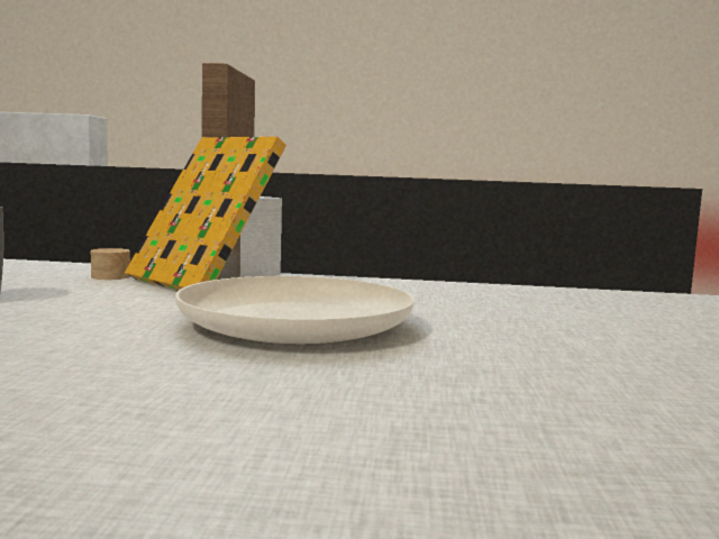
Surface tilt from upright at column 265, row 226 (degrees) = 0
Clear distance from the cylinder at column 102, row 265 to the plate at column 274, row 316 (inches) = 6.9
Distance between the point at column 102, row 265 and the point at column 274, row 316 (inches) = 10.0
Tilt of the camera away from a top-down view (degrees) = 82
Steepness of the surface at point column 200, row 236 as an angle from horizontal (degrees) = 57
